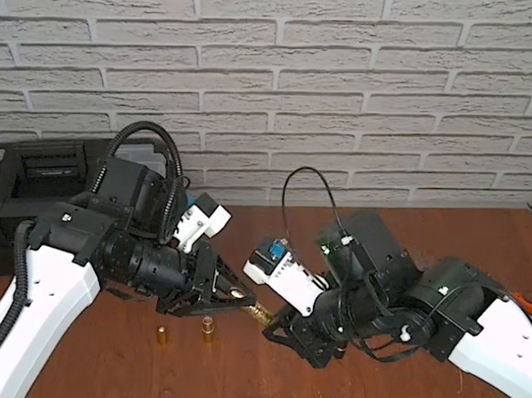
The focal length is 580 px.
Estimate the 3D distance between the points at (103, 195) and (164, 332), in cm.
43.5
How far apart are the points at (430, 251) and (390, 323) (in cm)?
68.7
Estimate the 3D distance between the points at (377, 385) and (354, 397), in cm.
4.5
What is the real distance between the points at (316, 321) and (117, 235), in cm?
23.2
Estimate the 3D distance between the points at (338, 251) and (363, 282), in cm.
3.9
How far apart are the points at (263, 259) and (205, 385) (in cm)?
41.8
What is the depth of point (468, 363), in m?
0.496
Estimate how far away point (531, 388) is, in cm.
46.9
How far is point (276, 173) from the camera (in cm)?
121.3
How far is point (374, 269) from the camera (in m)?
0.543
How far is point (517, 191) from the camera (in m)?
1.249
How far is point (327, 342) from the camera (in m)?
0.642
